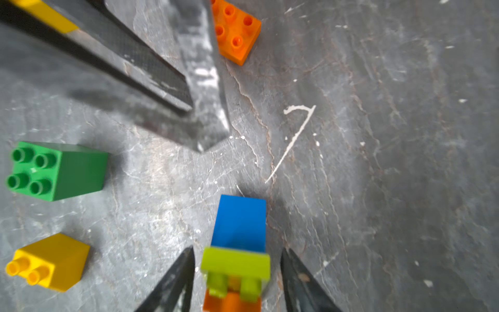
### Estimate depth: the small orange brick seen at 238,27. In cm, please. Round it.
13 centimeters.

### Q: in the gripper's own frame, how should the end effector translate to align with the small orange brick seen at 238,27? In cm, please. Round it.
Left 0 centimeters; up 11 centimeters.

### Report the distance the yellow brick seen at 49,262 lies ahead of the fingertips along the gripper's heading. In cm, please. Round it.
2 centimeters.

### Determine the left-right offset of the yellow brick seen at 49,262 from the fingertips. In cm, please. Round it.
Left 14 centimeters.

